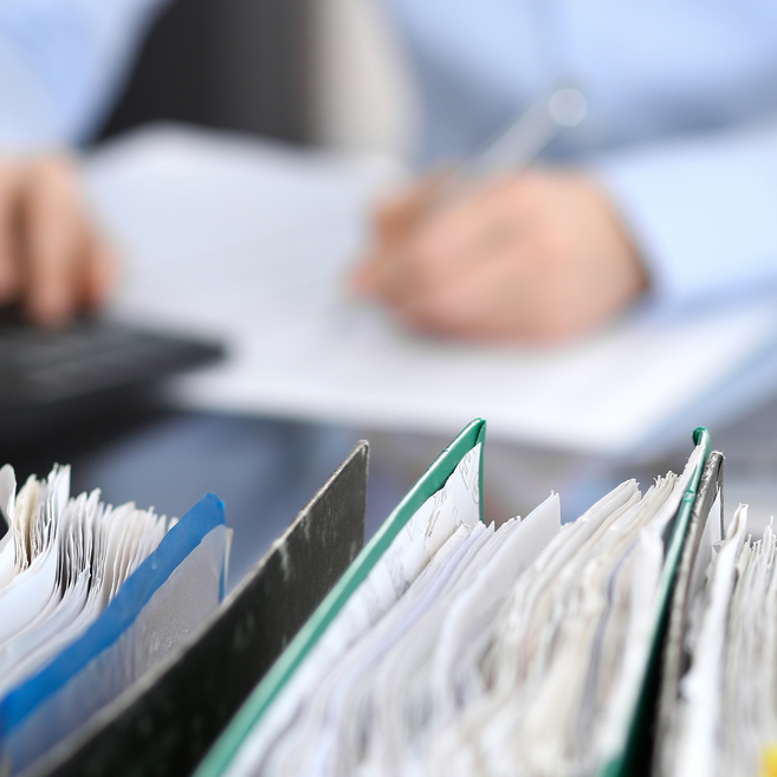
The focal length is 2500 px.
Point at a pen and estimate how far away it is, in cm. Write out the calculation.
Location: (517, 143)
Endpoints: (433, 202), (584, 95)
Span in pixels = sqrt((584 - 433)^2 + (202 - 95)^2) = 185 px
Actual span: about 7.4 cm
Depth = focal length * actual span / span in pixels = 2500 * 7.4 / 185 = 100.0 cm
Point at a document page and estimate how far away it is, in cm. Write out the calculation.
Location: (341, 347)
Endpoints: (102, 213), (735, 400)
Span in pixels = sqrt((735 - 102)^2 + (400 - 213)^2) = 660 px
Actual span: about 22.5 cm
Depth = focal length * actual span / span in pixels = 2500 * 22.5 / 660 = 85.2 cm
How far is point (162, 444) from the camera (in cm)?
76.0
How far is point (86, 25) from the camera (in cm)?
108.1
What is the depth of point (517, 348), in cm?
83.2
